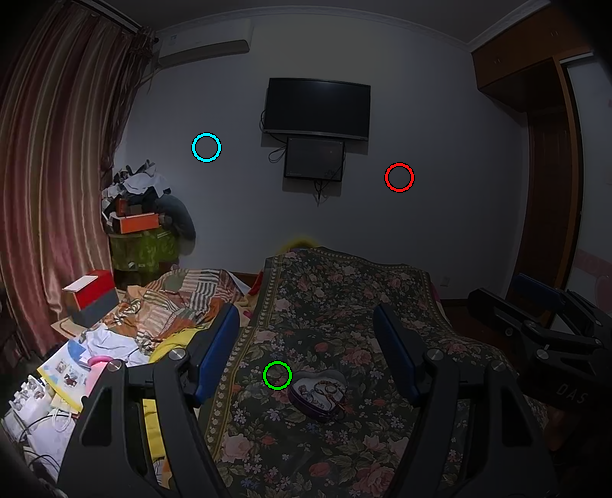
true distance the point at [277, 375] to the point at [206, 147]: 170 centimetres
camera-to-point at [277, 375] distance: 39 centimetres
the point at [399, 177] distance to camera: 160 centimetres
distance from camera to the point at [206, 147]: 157 centimetres
